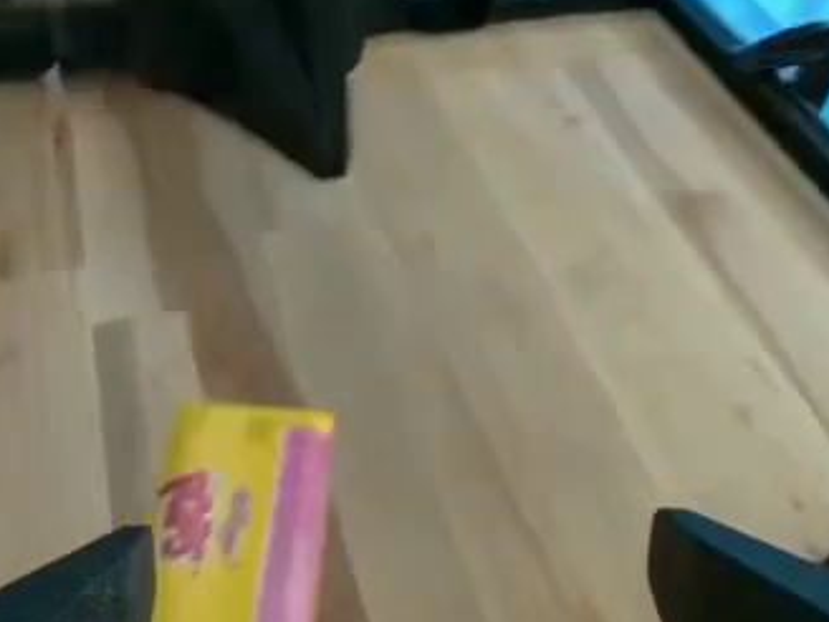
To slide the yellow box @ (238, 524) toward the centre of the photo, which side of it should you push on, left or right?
Left.
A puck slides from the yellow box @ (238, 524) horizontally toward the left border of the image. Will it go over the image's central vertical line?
No.
